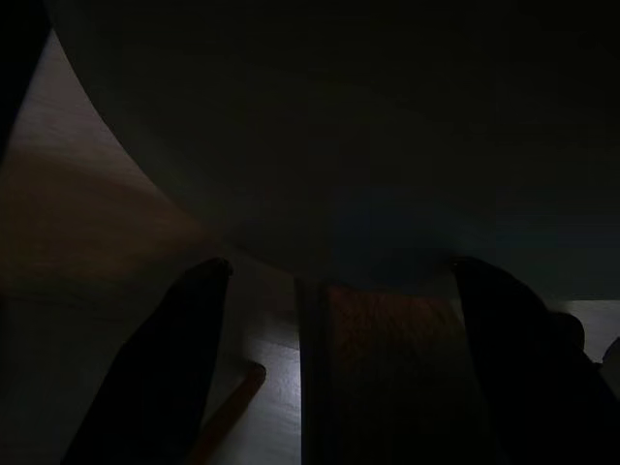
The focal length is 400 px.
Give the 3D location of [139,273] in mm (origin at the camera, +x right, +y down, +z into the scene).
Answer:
(-235, 57, 533)

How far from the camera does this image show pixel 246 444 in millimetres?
537

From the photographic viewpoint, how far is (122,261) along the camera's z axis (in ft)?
1.744

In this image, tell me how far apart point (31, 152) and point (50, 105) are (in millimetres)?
69

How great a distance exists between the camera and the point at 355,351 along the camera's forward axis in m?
0.119

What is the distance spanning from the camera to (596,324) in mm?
524

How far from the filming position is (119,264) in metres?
0.531

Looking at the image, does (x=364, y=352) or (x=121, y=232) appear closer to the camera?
(x=364, y=352)

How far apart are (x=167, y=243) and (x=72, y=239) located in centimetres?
12.7

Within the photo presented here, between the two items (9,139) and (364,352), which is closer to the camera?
(364,352)

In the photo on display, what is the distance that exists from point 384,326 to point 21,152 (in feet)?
1.940

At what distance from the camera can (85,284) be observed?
530 mm

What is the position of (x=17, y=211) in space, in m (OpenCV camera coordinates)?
(-0.395, -0.027, 0.524)

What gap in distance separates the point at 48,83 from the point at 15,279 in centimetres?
26.6

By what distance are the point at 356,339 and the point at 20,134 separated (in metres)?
0.592

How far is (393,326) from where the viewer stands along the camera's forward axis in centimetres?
11.8

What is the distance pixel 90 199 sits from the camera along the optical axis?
52.9cm

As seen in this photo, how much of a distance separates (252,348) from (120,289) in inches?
7.70

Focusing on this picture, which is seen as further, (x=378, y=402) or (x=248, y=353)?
(x=248, y=353)

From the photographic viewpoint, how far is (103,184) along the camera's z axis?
52.9 centimetres

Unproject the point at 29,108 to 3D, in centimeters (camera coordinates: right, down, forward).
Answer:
(-37.8, -16.3, 52.2)
